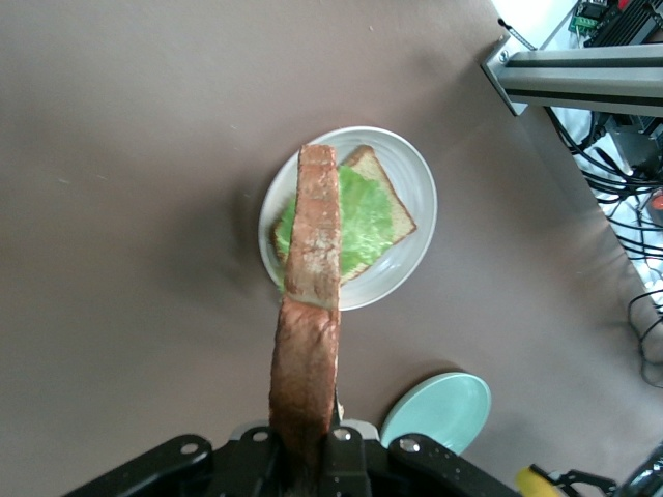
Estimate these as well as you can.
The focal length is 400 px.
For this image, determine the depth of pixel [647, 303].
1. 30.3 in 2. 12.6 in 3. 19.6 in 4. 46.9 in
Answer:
1.
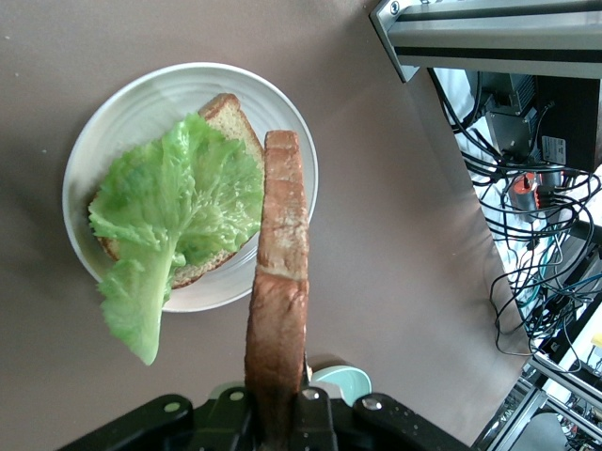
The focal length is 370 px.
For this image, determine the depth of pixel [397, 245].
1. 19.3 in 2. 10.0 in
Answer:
1.
